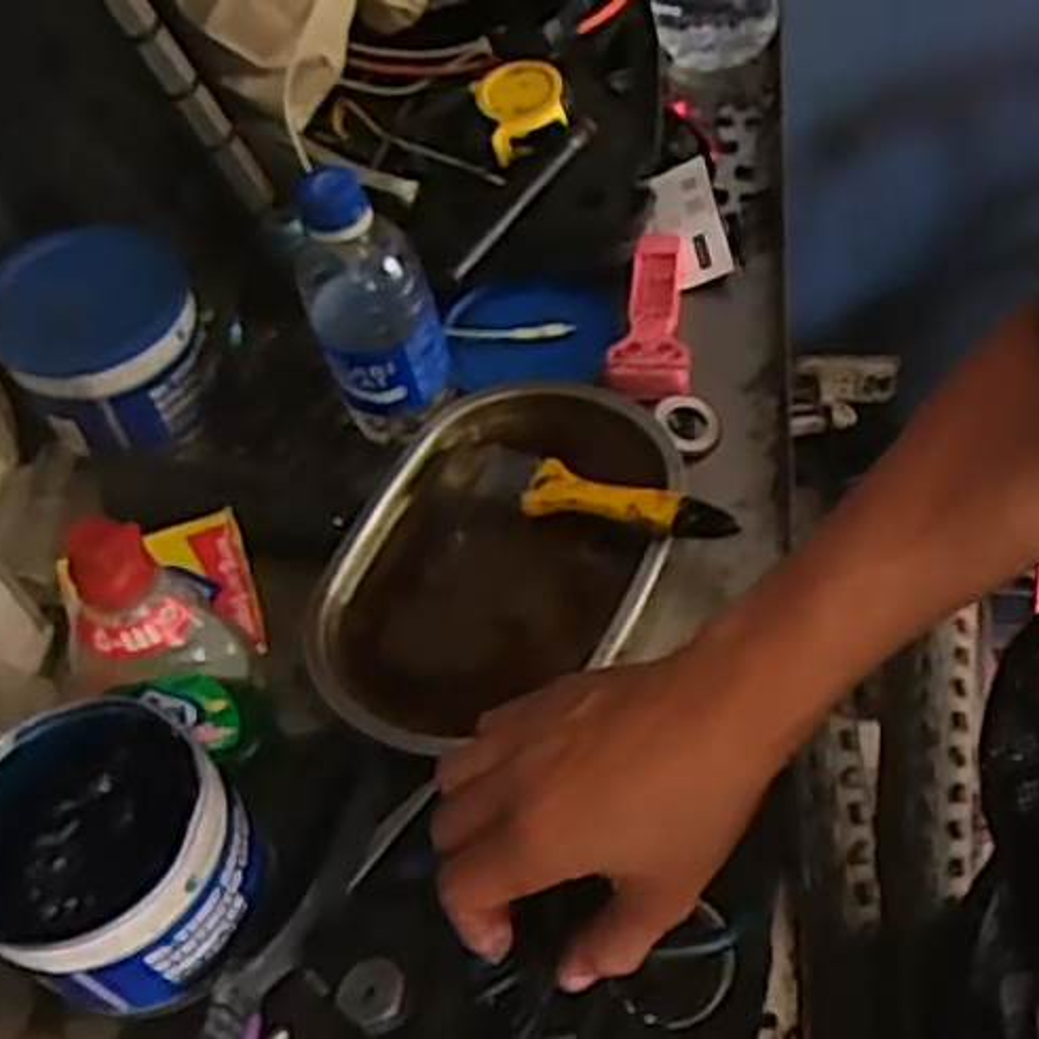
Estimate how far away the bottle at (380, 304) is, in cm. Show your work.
Edge pixels: (315, 166), (415, 430)
Physical size ≈ 14.4 cm
Size in the image = √((415 − 315)² + (430 − 166)²) = 282 px
Focal length ≈ 1250 px
Depth = focal length × physical size ÷ size in the image = 1250 × 14.4 ÷ 282 = 63.8 cm
